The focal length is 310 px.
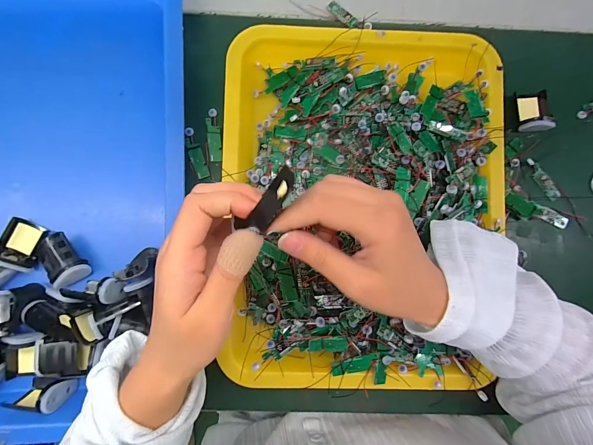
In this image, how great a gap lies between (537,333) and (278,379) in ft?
0.663

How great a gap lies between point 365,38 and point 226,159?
17.5 centimetres

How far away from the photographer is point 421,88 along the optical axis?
1.024ft

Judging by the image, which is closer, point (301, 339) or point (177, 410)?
point (177, 410)

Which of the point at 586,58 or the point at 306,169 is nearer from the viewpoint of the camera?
the point at 306,169

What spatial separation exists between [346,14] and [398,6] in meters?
0.055

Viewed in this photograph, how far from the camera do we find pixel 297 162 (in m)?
0.302

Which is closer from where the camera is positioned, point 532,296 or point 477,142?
point 532,296

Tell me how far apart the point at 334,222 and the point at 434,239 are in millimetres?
110

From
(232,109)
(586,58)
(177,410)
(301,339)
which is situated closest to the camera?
(177,410)

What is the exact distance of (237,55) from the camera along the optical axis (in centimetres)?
28.9

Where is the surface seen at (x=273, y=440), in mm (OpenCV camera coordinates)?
(-21, 198, 280)

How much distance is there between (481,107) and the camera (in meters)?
0.288

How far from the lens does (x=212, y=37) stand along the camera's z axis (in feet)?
1.059

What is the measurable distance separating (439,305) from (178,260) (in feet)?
0.518

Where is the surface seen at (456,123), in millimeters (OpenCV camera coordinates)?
(158, -97, 305)

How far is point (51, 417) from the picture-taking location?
0.265m

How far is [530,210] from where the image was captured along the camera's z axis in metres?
0.308

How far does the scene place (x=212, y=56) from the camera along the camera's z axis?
1.066 ft

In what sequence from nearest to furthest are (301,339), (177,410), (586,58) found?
1. (177,410)
2. (301,339)
3. (586,58)

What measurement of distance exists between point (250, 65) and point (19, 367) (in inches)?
14.17

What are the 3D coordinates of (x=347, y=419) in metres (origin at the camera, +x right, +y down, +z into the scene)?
(0.050, 0.191, 0.300)

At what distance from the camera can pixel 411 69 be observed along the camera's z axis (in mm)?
310
